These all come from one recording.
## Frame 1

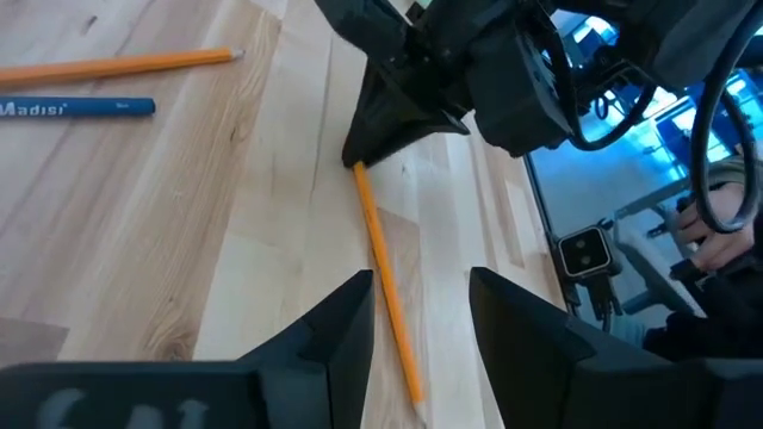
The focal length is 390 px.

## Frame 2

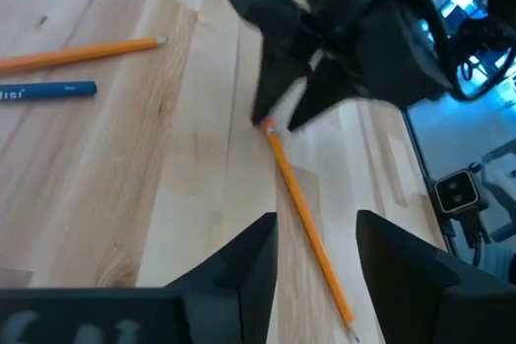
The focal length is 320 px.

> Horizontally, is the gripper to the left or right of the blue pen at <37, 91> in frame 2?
right
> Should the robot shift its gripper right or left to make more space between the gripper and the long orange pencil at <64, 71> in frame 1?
right
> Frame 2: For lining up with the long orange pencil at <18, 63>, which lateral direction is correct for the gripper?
left
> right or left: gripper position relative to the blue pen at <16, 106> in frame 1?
right
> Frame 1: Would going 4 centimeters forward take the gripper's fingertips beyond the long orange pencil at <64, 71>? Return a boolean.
False
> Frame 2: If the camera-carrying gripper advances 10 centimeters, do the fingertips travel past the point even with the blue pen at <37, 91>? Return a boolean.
True
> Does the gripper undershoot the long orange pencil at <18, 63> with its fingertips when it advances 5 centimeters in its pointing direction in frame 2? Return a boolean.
True
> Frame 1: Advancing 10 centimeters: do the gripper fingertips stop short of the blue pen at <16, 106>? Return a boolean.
False
